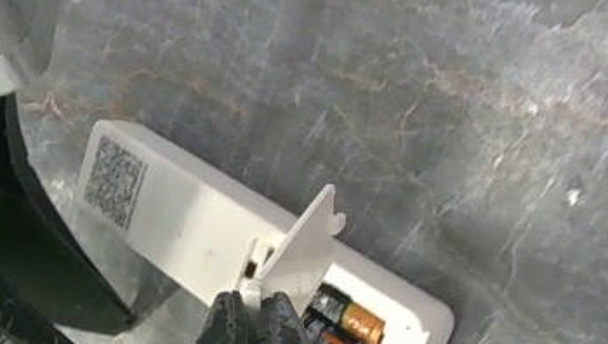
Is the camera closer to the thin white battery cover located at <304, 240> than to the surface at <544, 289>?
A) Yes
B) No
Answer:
A
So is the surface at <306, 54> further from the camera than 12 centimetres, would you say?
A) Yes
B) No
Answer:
A
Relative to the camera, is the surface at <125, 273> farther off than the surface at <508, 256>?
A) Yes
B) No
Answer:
A
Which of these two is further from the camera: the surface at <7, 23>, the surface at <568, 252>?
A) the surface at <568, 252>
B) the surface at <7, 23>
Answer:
A
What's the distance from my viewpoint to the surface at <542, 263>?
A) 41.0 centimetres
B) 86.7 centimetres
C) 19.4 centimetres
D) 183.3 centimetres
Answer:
C
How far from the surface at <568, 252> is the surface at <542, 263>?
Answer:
0.7 centimetres.
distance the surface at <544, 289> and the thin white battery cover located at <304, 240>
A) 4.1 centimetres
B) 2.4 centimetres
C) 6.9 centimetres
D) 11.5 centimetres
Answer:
C
